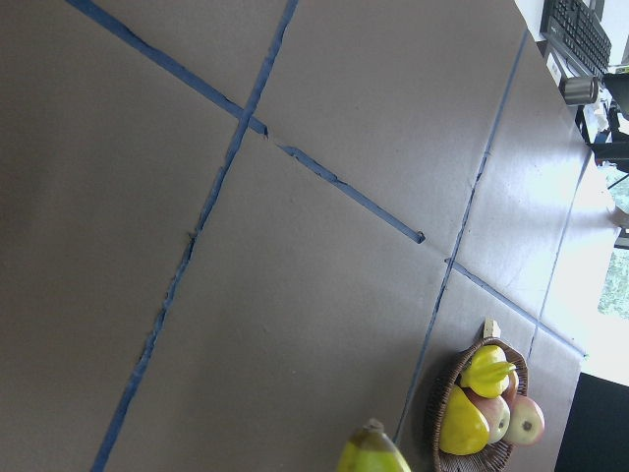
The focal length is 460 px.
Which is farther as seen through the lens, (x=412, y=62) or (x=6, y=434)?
(x=412, y=62)

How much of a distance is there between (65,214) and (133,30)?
133 millimetres

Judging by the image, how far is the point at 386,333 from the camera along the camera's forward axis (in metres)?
0.565

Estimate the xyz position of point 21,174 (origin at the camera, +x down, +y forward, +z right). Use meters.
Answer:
(-0.039, 0.278, -0.179)

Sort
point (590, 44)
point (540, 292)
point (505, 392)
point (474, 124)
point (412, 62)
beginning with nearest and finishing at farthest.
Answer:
point (412, 62), point (474, 124), point (505, 392), point (540, 292), point (590, 44)

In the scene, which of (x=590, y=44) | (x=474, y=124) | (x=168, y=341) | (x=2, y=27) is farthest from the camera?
(x=590, y=44)

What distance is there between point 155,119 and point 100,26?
67 millimetres

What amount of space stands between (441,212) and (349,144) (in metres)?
0.206

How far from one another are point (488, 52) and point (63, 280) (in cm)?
61.0

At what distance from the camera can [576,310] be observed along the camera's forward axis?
1.093 metres

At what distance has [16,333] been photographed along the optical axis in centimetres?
28.7

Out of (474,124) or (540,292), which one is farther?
(540,292)

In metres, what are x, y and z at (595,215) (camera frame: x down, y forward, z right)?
(-0.054, 1.093, 0.671)

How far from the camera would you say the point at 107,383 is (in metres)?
0.332

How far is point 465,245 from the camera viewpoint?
0.673m

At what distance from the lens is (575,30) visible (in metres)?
1.071

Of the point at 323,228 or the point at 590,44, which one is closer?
the point at 323,228

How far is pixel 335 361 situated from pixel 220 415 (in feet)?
0.483

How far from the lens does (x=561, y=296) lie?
1006mm

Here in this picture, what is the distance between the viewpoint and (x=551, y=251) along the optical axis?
3.037 feet

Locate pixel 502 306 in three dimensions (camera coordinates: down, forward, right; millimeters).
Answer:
(118, 793, 326)

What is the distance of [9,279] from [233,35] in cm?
24.0

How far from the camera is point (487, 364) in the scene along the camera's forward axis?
0.647m
